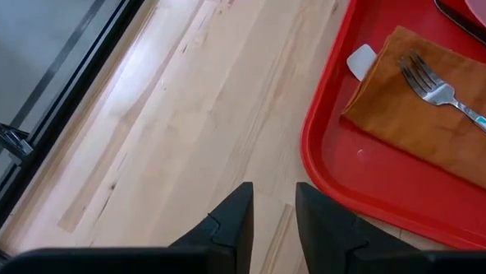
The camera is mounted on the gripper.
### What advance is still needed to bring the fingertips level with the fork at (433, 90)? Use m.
0.177 m

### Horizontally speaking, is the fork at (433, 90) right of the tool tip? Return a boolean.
True

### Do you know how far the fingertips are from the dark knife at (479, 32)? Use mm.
327 mm

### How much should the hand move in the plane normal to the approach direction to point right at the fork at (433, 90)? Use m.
0.172 m right; 0.022 m up

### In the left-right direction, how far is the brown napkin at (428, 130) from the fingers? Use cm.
16.0 cm right

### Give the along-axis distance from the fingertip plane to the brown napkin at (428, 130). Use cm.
15.4 cm

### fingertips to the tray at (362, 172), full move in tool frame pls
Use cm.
9.8 cm right; 5.6 cm down; 14.6 cm forward

